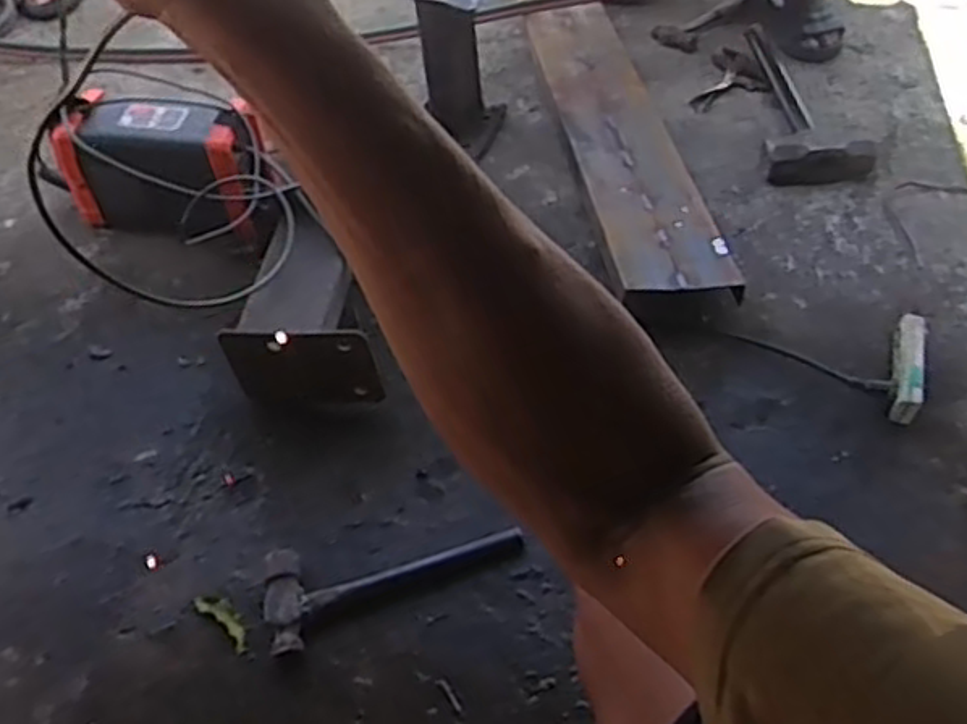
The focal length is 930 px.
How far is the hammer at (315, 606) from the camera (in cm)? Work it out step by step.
Edges: (270, 646), (521, 532)
Actual span across the line of sight ≈ 28.2 cm
Apparent span = √((521 − 270)² + (646 − 532)²) = 276 px
Distance from the camera = focal length × actual span ÷ apparent span = 930 × 28.2 ÷ 276 = 95.0 cm
